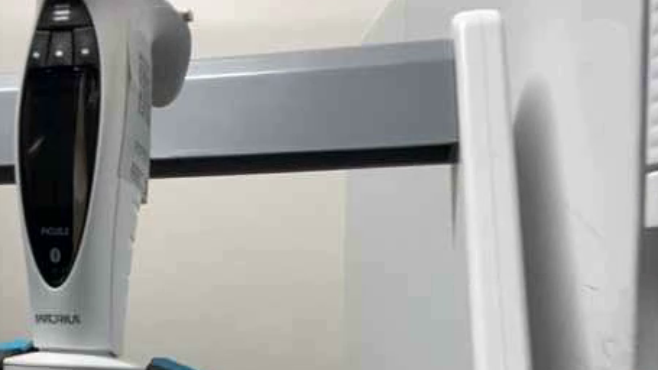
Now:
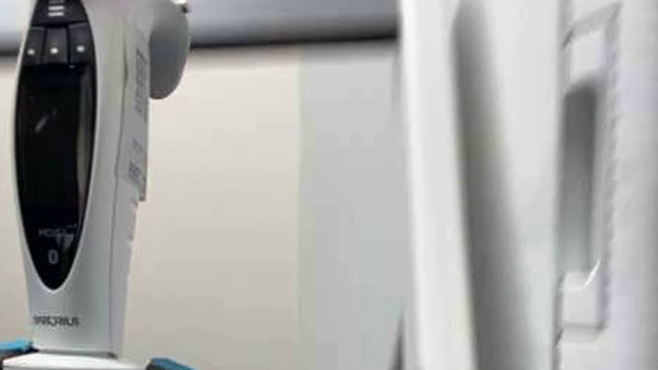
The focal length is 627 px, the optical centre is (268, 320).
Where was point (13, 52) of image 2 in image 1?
hidden
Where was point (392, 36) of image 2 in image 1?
[449, 147]
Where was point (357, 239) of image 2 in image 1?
[410, 321]
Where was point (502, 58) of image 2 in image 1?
[569, 174]
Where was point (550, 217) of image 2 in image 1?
[626, 360]
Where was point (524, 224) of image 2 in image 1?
[596, 360]
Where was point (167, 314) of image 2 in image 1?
[214, 352]
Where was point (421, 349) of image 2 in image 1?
out of view
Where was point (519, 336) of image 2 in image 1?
out of view
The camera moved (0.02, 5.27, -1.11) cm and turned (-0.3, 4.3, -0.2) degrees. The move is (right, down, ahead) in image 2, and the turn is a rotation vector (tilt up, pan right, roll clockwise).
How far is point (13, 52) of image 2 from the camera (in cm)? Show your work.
Same point in image 1: hidden, so can't triangulate
Depth by eye ≈ 28.6 cm
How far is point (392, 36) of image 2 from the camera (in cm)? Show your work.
Same point in image 1: (449, 147)
Lens distortion: small
With the camera's turn undone = (449, 147) rotated by (0.3, -4.3, 0.2) degrees = (400, 147)
Parallax in y = 147 - 36 = 111 px
Pixels from centre = 147 - 320 = -173 px
Depth = (focal length × move down - pixels from centre × move ahead) / parallax = (627 × 5.27 - (-173) × (-1.11)) / 111 = (3304.29 - 192.03) / 111 = 3112.26 / 111 = 28.0 cm
